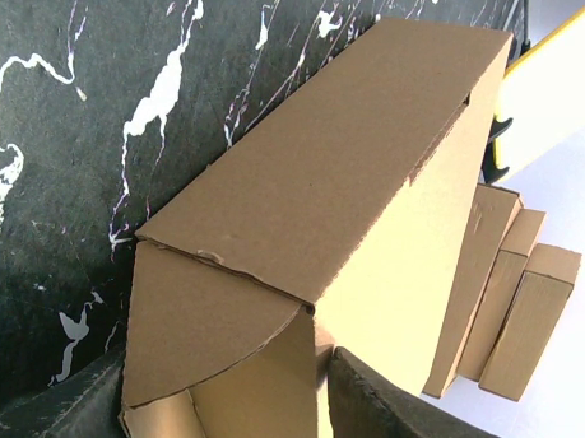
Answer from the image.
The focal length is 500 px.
How long is the cardboard at <544, 290>?
1: 9.7 centimetres 2: 41.1 centimetres 3: 4.7 centimetres 4: 19.9 centimetres
4: 19.9 centimetres

What's the range from the camera to the box at <521, 238>?
1: 18.5 centimetres 2: 58.1 centimetres 3: 32.8 centimetres
2: 58.1 centimetres

Say the depth of the cardboard at <544, 290>.
1: 10.6 centimetres 2: 18.6 centimetres 3: 32.4 centimetres 4: 56.7 centimetres
4: 56.7 centimetres

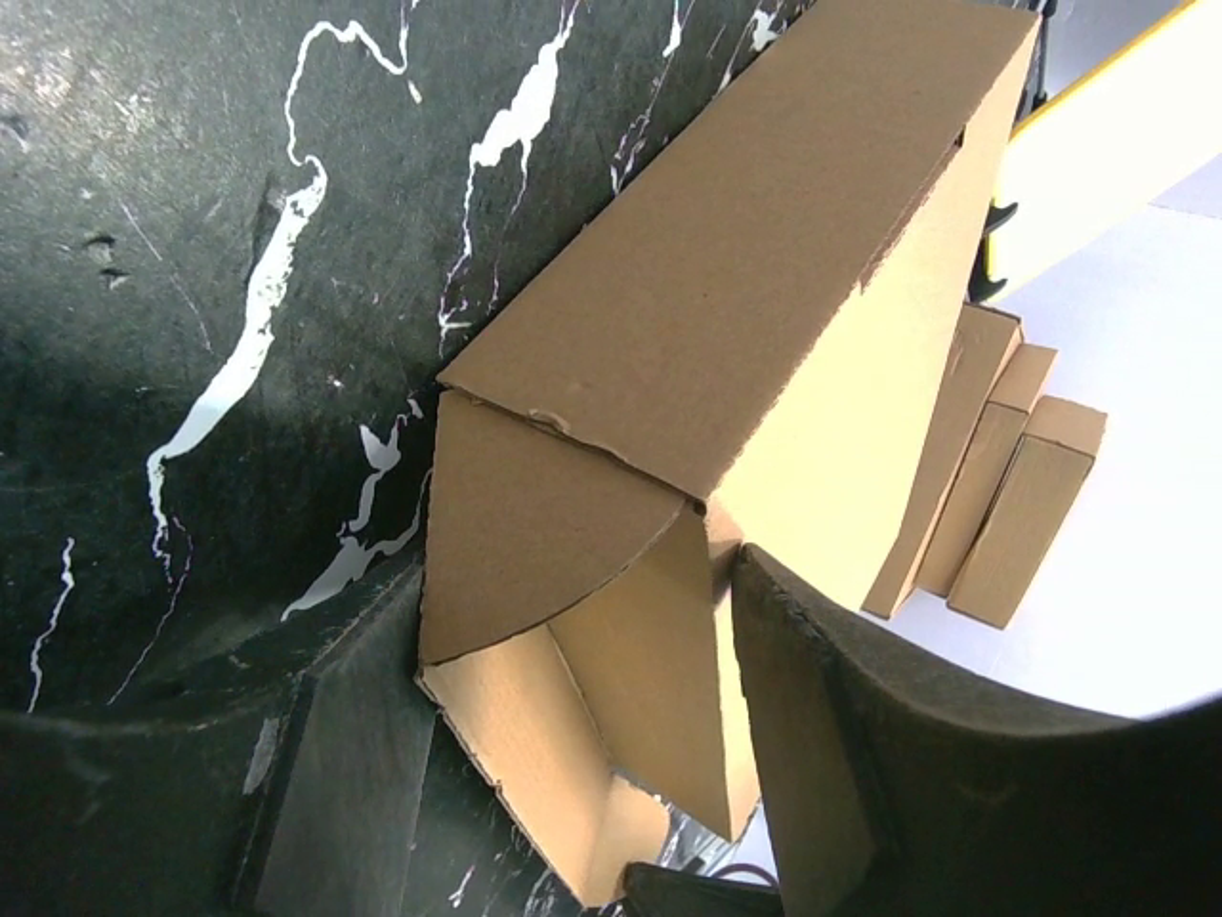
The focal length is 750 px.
What's the range from the camera to the cardboard at <1058, 447>?
1: 56.4 centimetres 2: 123.2 centimetres 3: 11.8 centimetres 4: 25.8 centimetres
1: 56.4 centimetres

Say the depth of the box at <986, 335>.
1: 57.1 centimetres 2: 36.5 centimetres
1: 57.1 centimetres

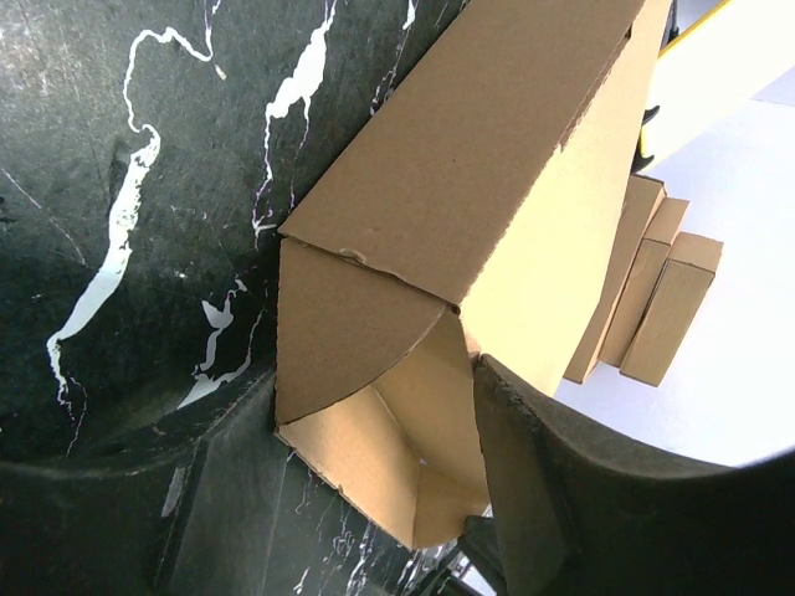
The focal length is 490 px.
What's the range from the camera to the cardboard at <688, 273>?
1: 29.0 centimetres 2: 55.8 centimetres
2: 55.8 centimetres

Say the depth of the box at <666, 224>.
1: 108.1 centimetres 2: 57.7 centimetres
2: 57.7 centimetres

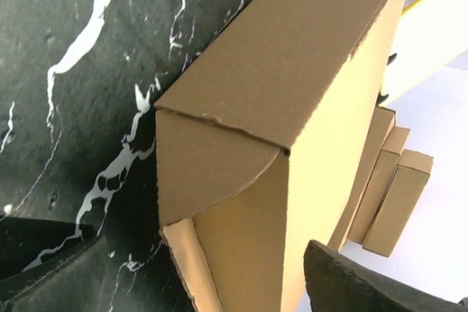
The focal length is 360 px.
What's the range from the camera to the cardboard at <416, 164>?
1: 33.1 centimetres 2: 59.4 centimetres
2: 59.4 centimetres

Say the depth of the box at <390, 155>.
1: 14.2 centimetres 2: 29.0 centimetres 3: 6.9 centimetres 4: 59.4 centimetres
4: 59.4 centimetres

